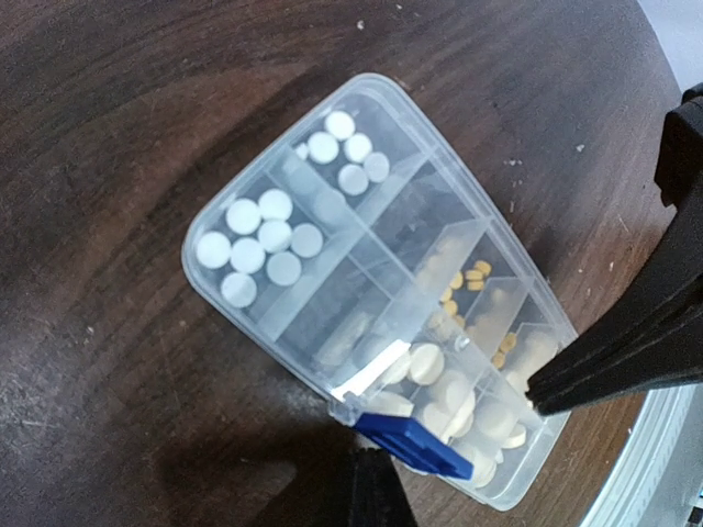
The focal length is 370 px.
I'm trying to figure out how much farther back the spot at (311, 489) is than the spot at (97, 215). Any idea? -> About 0.022 m further away.
